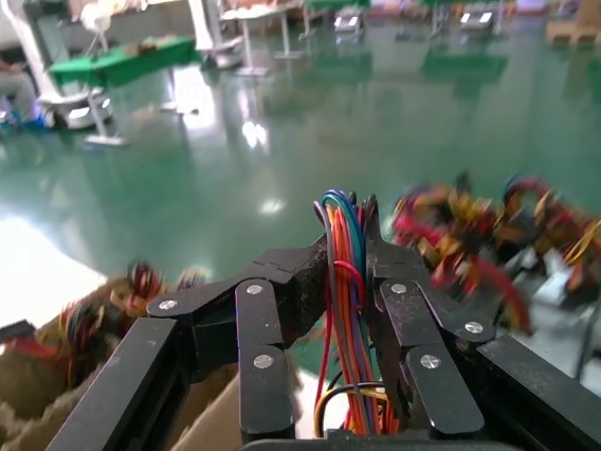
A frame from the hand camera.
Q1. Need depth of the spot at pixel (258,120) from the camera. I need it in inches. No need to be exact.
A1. About 166 inches.

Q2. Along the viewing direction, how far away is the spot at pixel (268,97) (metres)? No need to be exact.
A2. Roughly 4.76 metres.

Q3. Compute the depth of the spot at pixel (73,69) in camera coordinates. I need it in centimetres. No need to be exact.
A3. Its depth is about 354 centimetres.

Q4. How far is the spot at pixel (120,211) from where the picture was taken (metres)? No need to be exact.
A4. 3.01 metres from the camera.

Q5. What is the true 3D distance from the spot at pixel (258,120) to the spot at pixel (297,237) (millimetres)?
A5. About 1993 millimetres apart.

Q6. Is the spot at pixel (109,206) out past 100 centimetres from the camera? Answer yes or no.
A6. Yes.

